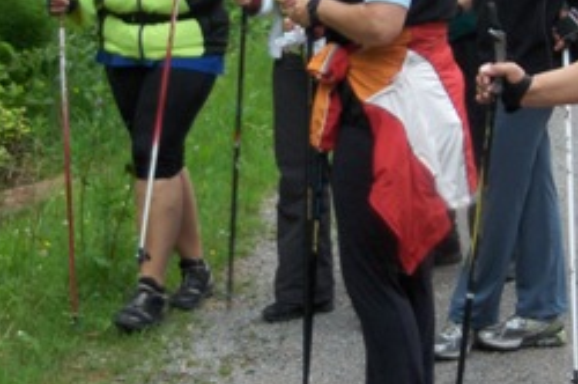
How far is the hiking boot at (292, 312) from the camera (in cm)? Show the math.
Opposite edges: (261, 313), (331, 310)
True span across the line of sight ≈ 21.6 cm
Apparent span = sqrt((331 - 261)^2 + (313 - 310)^2) = 70 px
Focal length ≈ 1880 px
Depth = focal length * true span / apparent span = 1880 * 21.6 / 70 = 580.1 cm
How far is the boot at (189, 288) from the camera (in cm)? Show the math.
Opposite edges: (191, 259), (191, 311)
True span across the line of sight ≈ 17.5 cm
Apparent span = 311 - 259 = 52 px
Depth = focal length * true span / apparent span = 1880 * 17.5 / 52 = 632.7 cm
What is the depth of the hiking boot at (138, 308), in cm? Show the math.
Opposite edges: (158, 283), (126, 333)
True span across the line of sight ≈ 19.0 cm
Apparent span = sqrt((158 - 126)^2 + (333 - 283)^2) = 59 px
Depth = focal length * true span / apparent span = 1880 * 19.0 / 59 = 605.4 cm
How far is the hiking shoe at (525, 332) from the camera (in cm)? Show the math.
Opposite edges: (473, 339), (565, 328)
True span across the line of sight ≈ 26.9 cm
Apparent span = sqrt((565 - 473)^2 + (339 - 328)^2) = 93 px
Depth = focal length * true span / apparent span = 1880 * 26.9 / 93 = 543.8 cm
